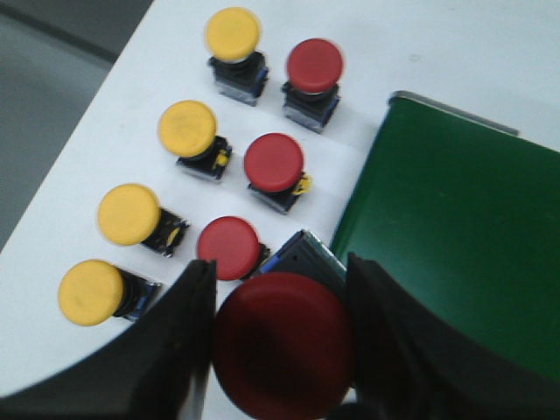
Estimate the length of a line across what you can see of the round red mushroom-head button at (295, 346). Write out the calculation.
True size ~ 3.6 cm
Opposite edges: (213, 346), (352, 346)
Apparent size = 352 - 213 = 139 px
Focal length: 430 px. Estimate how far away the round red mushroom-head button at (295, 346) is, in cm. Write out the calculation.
Distance from the camera = focal length * true size / apparent size = 430 * 3.6 / 139 = 11.1 cm
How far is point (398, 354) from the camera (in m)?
0.082
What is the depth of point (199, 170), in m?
0.317
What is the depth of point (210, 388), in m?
0.311
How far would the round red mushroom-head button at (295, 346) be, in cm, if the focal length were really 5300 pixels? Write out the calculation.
Distance from the camera = focal length * true size / apparent size = 5300 * 3.6 / 139 = 137.3 cm
